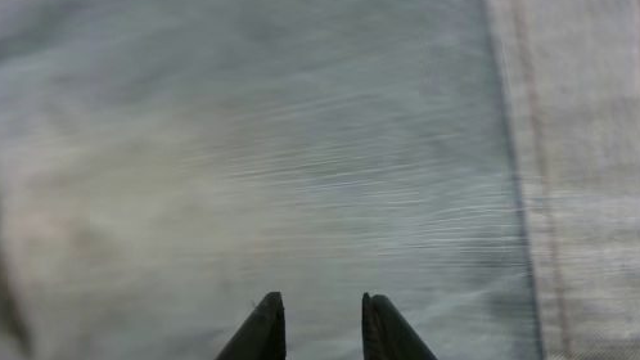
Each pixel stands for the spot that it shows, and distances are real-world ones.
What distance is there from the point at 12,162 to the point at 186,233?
0.431 feet

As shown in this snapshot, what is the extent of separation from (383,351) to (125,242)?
187 millimetres

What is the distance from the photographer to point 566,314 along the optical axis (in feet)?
0.448

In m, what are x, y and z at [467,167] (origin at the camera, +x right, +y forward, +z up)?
(0.050, 0.140, 0.004)

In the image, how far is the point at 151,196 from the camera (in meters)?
0.205

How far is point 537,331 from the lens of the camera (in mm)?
142

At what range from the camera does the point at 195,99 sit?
0.595 ft

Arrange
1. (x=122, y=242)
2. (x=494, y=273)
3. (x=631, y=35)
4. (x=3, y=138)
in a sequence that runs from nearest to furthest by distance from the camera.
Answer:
(x=631, y=35)
(x=494, y=273)
(x=122, y=242)
(x=3, y=138)

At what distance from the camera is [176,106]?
18.6 cm

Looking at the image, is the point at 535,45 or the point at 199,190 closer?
the point at 535,45

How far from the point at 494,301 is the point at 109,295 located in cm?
19.7

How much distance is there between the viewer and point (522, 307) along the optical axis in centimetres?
14.2

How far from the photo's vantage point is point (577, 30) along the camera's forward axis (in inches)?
4.64

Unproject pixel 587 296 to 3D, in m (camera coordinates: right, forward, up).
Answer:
(0.086, 0.133, -0.037)

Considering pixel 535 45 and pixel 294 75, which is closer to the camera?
pixel 535 45

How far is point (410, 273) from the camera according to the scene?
15.7 cm

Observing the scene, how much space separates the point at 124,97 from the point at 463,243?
16.5cm

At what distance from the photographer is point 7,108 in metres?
0.238

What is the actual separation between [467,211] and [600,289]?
4.7 cm

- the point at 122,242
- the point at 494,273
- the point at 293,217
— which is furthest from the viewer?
the point at 122,242

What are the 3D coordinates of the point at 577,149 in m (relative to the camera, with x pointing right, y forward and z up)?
(0.079, 0.125, 0.009)

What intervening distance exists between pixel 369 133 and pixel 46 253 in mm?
212
